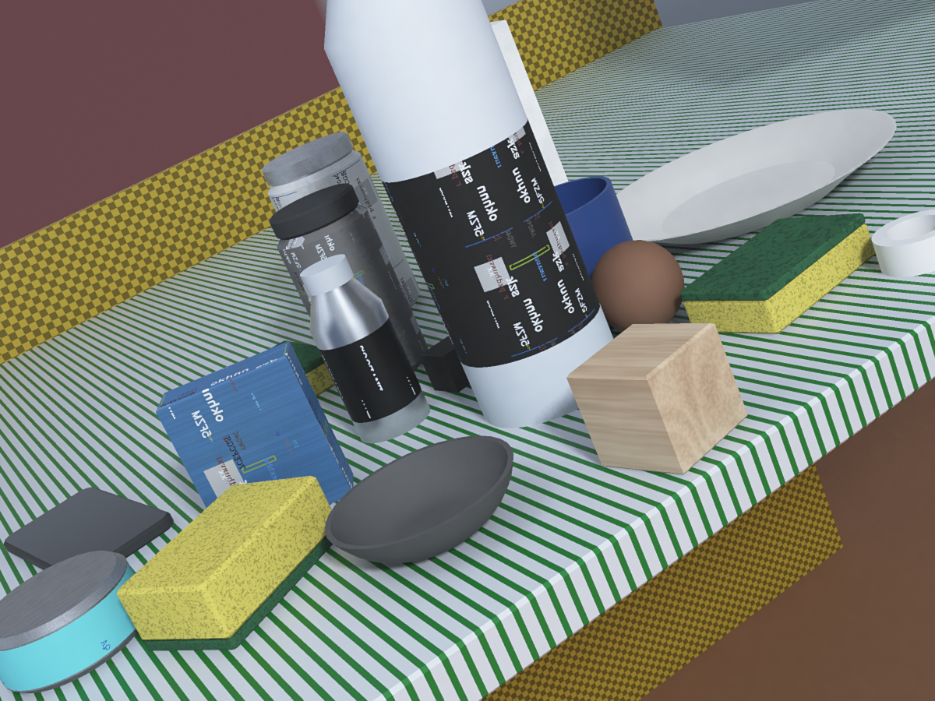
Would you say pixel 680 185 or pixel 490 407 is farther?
pixel 680 185

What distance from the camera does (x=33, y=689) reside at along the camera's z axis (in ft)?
2.152

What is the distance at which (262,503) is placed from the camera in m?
0.673

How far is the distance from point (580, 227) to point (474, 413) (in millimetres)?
133

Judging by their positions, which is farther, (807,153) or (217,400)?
(807,153)

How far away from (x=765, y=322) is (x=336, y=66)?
27.1cm

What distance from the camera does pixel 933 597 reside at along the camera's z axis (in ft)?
6.378

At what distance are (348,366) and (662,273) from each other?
19.6cm

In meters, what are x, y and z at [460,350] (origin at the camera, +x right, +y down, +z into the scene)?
(-0.004, 0.000, 0.732)

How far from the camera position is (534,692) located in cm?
190.5

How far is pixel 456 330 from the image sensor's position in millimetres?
722

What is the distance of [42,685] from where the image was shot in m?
0.653

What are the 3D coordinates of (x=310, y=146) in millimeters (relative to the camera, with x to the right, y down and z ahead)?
(-124, -161, 1017)

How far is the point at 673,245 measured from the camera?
3.020 feet

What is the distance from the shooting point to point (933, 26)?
1214mm

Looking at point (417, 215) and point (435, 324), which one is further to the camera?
point (435, 324)

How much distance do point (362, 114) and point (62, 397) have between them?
2.184 ft
